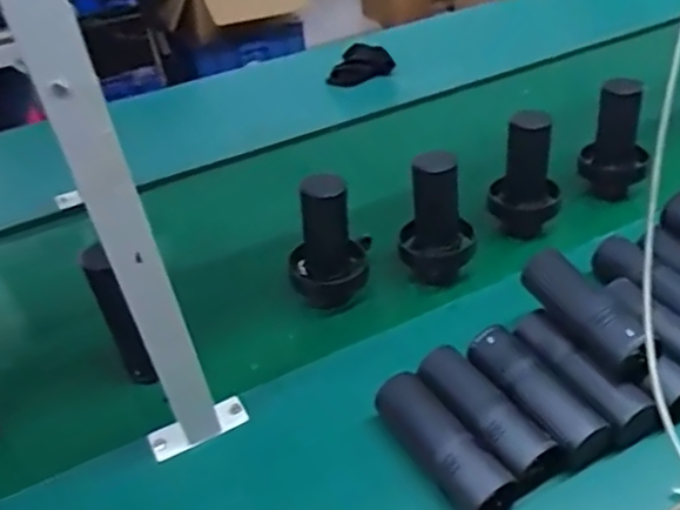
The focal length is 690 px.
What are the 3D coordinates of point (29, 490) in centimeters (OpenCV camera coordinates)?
(-31.0, 23.6, 70.4)

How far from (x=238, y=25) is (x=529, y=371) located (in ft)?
7.28

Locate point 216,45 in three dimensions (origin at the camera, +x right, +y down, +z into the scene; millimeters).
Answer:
(-449, -767, 2637)

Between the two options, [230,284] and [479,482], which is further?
[230,284]

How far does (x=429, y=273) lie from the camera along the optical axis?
886 mm

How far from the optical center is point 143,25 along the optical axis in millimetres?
2357

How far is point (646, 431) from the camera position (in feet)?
2.20

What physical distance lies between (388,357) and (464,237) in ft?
0.64

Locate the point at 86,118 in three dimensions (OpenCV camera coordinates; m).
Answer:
(-0.175, -0.094, 0.502)

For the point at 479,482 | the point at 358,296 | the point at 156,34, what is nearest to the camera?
the point at 479,482

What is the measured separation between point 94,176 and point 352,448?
0.37 meters

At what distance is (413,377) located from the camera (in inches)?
27.16

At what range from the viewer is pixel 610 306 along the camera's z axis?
26.52 inches

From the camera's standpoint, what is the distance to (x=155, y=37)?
7.826ft

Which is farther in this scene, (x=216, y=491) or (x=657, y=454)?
(x=216, y=491)

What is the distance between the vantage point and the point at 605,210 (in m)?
1.04

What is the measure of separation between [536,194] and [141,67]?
2008 mm

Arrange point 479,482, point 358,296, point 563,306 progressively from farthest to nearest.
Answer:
point 358,296 > point 563,306 > point 479,482

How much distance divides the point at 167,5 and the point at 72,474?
77.82 inches

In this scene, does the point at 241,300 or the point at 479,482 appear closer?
the point at 479,482

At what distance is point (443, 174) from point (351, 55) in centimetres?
62.7

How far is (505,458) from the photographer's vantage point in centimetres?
61.7

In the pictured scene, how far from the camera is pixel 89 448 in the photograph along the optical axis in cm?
73.2
